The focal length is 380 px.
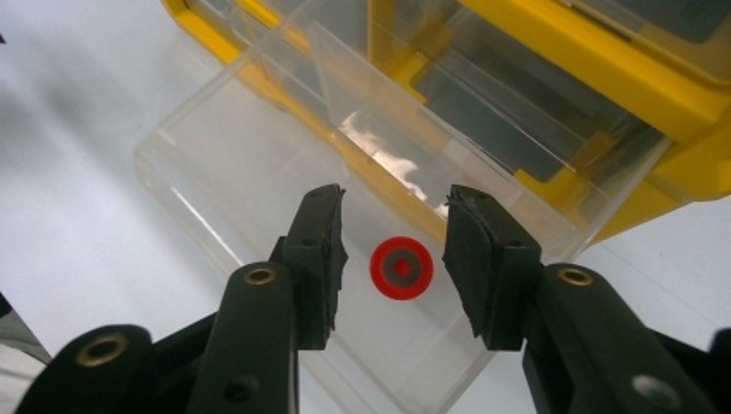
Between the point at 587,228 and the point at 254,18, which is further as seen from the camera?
the point at 254,18

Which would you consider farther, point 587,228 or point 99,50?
point 99,50

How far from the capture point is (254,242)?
1.003 ft

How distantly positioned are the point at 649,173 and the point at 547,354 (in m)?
0.075

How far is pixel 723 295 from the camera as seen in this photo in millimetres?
286

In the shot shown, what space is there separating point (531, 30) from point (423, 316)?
0.727 feet

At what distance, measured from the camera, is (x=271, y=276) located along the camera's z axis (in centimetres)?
7.2

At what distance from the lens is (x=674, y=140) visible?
103 mm

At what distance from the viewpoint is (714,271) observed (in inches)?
11.53

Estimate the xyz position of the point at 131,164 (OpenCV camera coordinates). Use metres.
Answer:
(-0.206, -0.037, 0.329)

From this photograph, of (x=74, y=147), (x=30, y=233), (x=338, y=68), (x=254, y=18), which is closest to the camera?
(x=338, y=68)

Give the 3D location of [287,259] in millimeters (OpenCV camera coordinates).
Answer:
(-16, 11, 76)

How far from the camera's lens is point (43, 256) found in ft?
0.992

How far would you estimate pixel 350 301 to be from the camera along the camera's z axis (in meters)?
0.290

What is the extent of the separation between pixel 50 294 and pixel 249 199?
0.553ft

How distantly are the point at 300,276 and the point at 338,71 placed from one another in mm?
97

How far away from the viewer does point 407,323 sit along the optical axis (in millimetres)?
284
